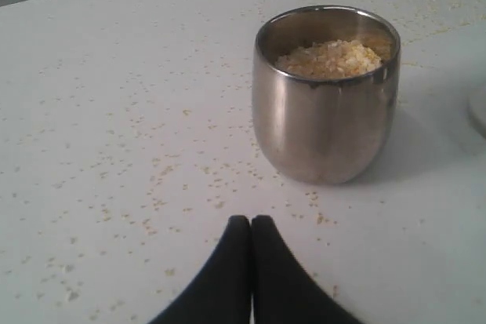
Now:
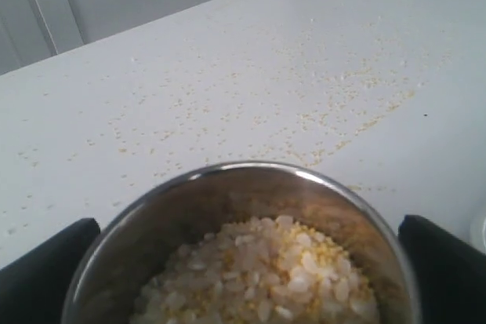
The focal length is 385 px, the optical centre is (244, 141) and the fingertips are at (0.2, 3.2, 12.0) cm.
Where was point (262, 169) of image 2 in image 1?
[343, 11]
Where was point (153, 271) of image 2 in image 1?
[285, 53]
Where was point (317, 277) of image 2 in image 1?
[361, 62]
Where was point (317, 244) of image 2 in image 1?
[367, 52]
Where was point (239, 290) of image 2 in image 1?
[323, 61]
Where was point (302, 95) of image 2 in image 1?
[397, 6]
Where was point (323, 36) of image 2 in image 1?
out of view
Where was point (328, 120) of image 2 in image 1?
[410, 24]
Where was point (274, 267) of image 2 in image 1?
[343, 57]
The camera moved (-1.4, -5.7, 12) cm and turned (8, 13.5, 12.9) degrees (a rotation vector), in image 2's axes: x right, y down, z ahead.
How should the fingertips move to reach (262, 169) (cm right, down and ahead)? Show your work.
Same point in image 1: (343, 11)
Lens distortion: small
Corrected for the turn = (343, 11) rotated by (-8, -13.5, -12.9) degrees = (225, 63)
Parallax in y = 63 - 169 = -106 px
Pixels from centre = 63 - 141 = -78 px
Depth = (focal length * move down - pixels from centre * move ahead) / parallax = (385 * (-5.7) - (-78) * 12) / (-106) = (-2194.5 - (-936)) / (-106) = -1258.5 / (-106) = 11.9 cm
Right of the camera = (x - centre x) * depth / focal length = (262 - 244) * 11.9 / 385 = 0.6 cm
Down from the camera = (y - centre y) * depth / focal length = (169 - 141) * 11.9 / 385 = 0.9 cm
From the fingertips = (right, down, depth) - fingertips = (0.6, 0.9, 11.9) - (0.2, 3.2, 12.0) = (0.4, -2.3, -0.1) cm
Between the fingers? no
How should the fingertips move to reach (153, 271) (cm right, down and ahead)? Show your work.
Same point in image 1: (285, 53)
Lens distortion: small
Corrected for the turn = (285, 53) rotated by (-8, -13.5, -12.9) degrees = (180, 111)
Parallax in y = 111 - 271 = -160 px
Pixels from centre = 111 - 141 = -30 px
Depth = (focal length * move down - pixels from centre * move ahead) / parallax = (385 * (-5.7) - (-30) * 12) / (-160) = (-2194.5 - (-360)) / (-160) = -1834.5 / (-160) = 11.5 cm
Right of the camera = (x - centre x) * depth / focal length = (153 - 244) * 11.5 / 385 = -2.7 cm
Down from the camera = (y - centre y) * depth / focal length = (271 - 141) * 11.5 / 385 = 3.9 cm
From the fingertips = (right, down, depth) - fingertips = (-2.7, 3.9, 11.5) - (0.2, 3.2, 12.0) = (-2.9, 0.7, -0.5) cm
Between the fingers? maybe
